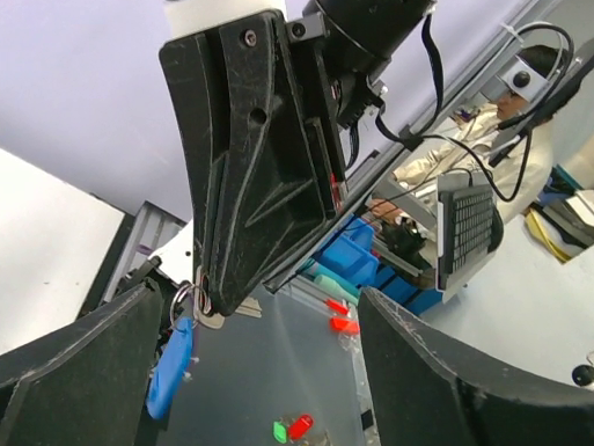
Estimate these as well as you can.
From the lens, pixel [22, 406] is about 65mm away.
The distance from pixel [429, 132] to pixel [469, 255] is 215mm.
From the viewpoint of this photo, pixel [116, 0] is 651mm away.
From the viewpoint of this photo, pixel [469, 255] is 775mm away.
From pixel [116, 0] to pixel [268, 327] it is 586mm.
